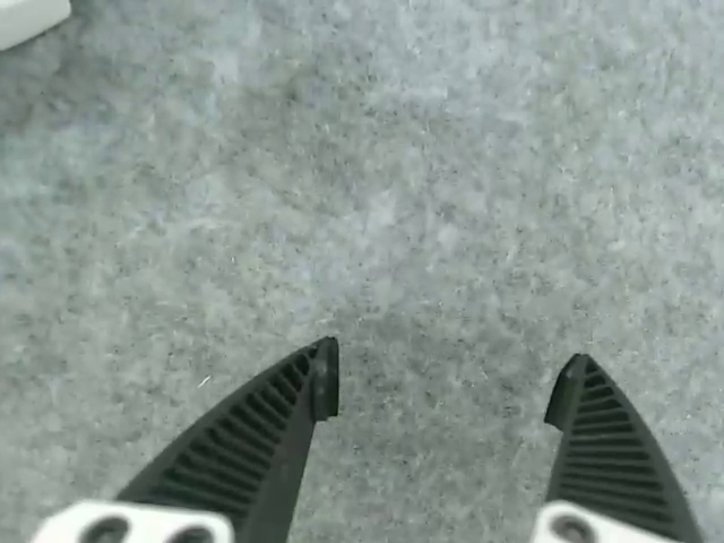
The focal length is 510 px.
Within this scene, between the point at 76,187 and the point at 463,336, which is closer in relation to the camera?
the point at 76,187

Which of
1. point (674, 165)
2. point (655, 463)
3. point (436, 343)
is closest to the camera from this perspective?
point (655, 463)

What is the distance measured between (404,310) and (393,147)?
0.053m

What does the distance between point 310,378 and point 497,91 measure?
12.0 centimetres

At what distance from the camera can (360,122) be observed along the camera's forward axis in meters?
0.164

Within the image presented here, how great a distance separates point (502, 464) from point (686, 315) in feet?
0.294

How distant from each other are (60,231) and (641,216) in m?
0.191

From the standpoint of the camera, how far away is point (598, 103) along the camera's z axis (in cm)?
18.6

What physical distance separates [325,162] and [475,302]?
0.067 m

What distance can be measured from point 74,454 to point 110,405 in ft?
0.050

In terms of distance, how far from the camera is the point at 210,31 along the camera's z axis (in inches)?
6.08

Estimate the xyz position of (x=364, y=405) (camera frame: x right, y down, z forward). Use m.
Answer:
(0.002, 0.043, 0.159)

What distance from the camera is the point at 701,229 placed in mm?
194

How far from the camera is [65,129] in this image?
0.470ft

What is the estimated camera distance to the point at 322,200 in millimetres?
160

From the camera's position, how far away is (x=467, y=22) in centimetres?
17.6

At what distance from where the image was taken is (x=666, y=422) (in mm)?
185

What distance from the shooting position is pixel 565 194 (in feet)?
0.593

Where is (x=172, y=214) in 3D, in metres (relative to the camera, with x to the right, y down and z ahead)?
(-0.053, -0.015, 0.149)

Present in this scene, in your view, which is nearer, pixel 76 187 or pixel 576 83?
pixel 76 187

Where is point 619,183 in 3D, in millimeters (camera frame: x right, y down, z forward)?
(95, -30, 186)

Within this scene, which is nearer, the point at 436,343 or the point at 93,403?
the point at 93,403

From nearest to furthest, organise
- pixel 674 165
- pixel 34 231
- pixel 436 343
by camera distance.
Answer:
pixel 34 231 < pixel 436 343 < pixel 674 165
